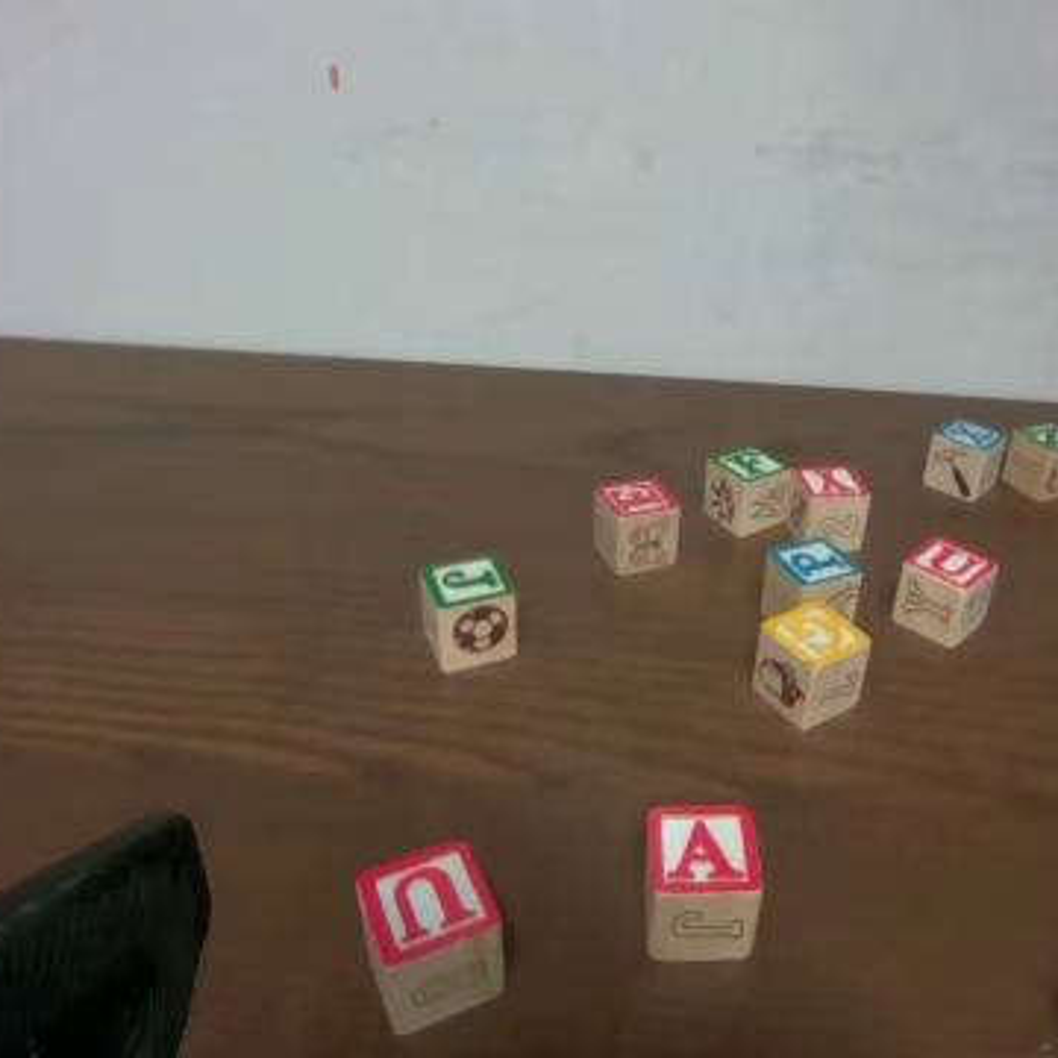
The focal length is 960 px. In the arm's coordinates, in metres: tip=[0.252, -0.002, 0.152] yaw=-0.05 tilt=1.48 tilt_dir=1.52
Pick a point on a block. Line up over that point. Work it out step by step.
Block: at (430, 909)
Going straight down, the gripper lands: below the image
Gap right in the image ≈ -0.050 m
Gap up in the image ≈ 0.093 m
Image right, in the arm's axes = (cos(yaw), sin(yaw)) = (cos(-0.05), sin(-0.05)) = (0.999, -0.050)
Image up, in the arm's axes = (-sin(yaw), cos(yaw)) = (0.050, 0.999)
Move = gap right × image right + gap up × image up = -0.050 × (0.999, -0.050) + 0.093 × (0.050, 0.999) = (-0.045, 0.095) m
Goal = tip + move = (0.252, -0.002) + (-0.045, 0.095) = (0.207, 0.093) m
Distance to move = √((-0.045)² + 0.095²) = 0.105 m
Already lined up (within 0.02 m)? 0.105 ≥ 0.02, so no
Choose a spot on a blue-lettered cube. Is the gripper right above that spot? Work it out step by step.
Blue-lettered cube: at (815, 574)
Going straight down, the gripper lands: below the image
Gap right in the image ≈ 0.068 m
Gap up in the image ≈ 0.251 m
Image right, in the arm's axes = (cos(yaw), sin(yaw)) = (cos(-0.05), sin(-0.05)) = (0.999, -0.050)
Image up, in the arm's axes = (-sin(yaw), cos(yaw)) = (0.050, 0.999)
Move = gap right × image right + gap up × image up = 0.068 × (0.999, -0.050) + 0.251 × (0.050, 0.999) = (0.080, 0.247) m
Goal = tip + move = (0.252, -0.002) + (0.080, 0.247) = (0.332, 0.245) m
Distance to move = √(0.080² + 0.247²) = 0.260 m
Lined up (within 0.02 m)? 0.260 ≥ 0.02, so no
